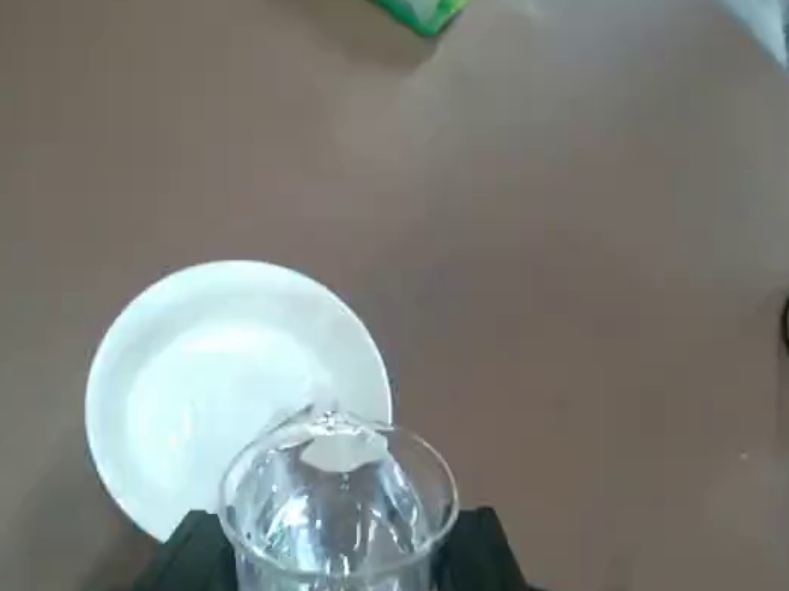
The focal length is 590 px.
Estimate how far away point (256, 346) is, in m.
0.250
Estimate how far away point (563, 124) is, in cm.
41.8
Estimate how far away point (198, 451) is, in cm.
23.0
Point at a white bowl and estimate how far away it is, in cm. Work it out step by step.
Pixel: (225, 346)
Endpoints: (91, 447), (349, 311)
Apparent size = √((349 - 91)² + (447 - 311)²) = 292 px
Real size ≈ 11.4 cm
Distance = focal length × real size / apparent size = 590 × 11.4 / 292 = 23.0 cm
